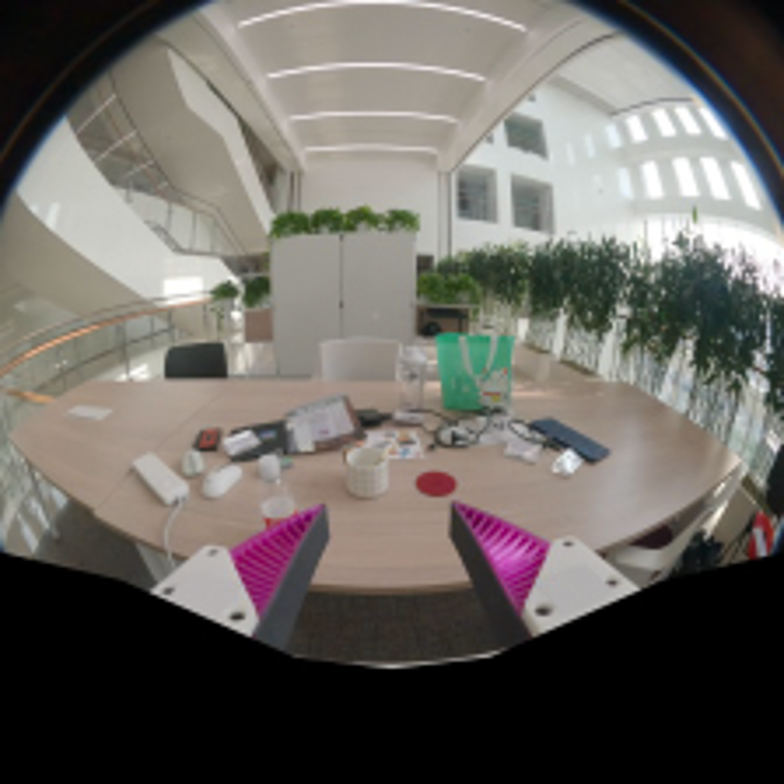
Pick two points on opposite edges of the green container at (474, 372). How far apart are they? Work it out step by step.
Actual span ≈ 23.1 cm
Opposite edges: (439, 371), (509, 371)
Apparent span = 509 − 439 = 70 px
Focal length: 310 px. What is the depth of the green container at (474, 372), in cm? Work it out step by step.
Distance = focal length × actual span / apparent span = 310 × 23.1 / 70 = 102.3 cm
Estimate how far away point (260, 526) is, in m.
0.48
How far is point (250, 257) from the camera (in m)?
6.28
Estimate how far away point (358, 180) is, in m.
6.52
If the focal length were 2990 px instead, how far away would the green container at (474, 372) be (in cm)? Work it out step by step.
Distance = focal length × actual span / apparent span = 2990 × 23.1 / 70 = 986.7 cm
